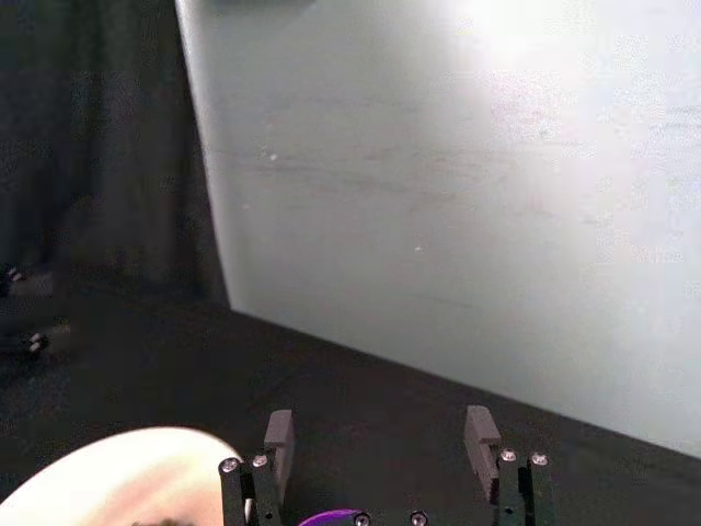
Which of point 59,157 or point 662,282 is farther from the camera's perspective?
point 59,157

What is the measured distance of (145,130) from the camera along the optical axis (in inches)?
32.95

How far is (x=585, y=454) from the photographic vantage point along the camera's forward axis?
36.7cm

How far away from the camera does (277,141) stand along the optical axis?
847 millimetres

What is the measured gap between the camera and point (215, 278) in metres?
0.905

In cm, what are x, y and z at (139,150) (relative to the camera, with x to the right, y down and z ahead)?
(-41.6, -22.4, 85.0)

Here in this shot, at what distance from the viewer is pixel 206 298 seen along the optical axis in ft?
3.003

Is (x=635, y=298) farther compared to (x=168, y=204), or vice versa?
(x=168, y=204)

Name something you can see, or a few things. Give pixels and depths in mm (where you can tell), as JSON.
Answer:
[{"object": "cup", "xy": [334, 515]}, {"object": "bowl", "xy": [122, 472], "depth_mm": 277}]

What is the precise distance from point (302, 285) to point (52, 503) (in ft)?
2.246

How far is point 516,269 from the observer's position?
686 millimetres

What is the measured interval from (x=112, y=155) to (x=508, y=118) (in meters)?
0.727

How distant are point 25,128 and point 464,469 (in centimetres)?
87.3

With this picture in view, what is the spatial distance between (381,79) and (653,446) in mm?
609

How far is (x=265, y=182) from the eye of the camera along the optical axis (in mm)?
892

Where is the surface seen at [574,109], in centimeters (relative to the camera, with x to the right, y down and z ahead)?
(30.6, -21.1, 58.2)

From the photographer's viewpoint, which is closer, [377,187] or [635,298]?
[635,298]

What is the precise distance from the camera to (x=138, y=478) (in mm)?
282
